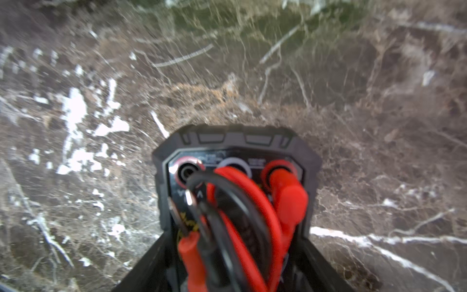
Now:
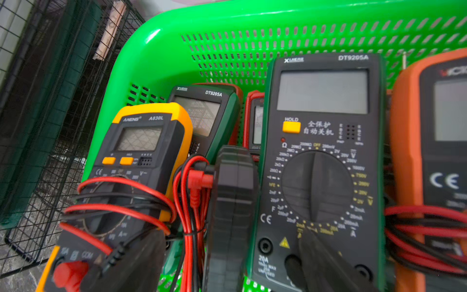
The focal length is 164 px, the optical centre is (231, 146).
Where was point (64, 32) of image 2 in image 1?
out of view
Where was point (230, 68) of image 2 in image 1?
out of view
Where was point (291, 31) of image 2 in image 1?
out of view
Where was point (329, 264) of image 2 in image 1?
on the gripper
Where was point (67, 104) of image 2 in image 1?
out of view
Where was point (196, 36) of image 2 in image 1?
out of view
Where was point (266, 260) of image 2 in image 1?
out of view
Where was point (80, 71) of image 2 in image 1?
out of view
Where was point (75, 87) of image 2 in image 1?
out of view
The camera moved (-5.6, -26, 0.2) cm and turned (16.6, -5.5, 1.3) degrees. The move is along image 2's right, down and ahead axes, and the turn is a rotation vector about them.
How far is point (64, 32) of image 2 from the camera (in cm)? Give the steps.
Same point in image 1: out of view, so can't triangulate
Depth by eye ≈ 18.5 cm
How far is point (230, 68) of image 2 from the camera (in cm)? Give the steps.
Same point in image 1: out of view, so can't triangulate
Depth by eye ≈ 19.9 cm
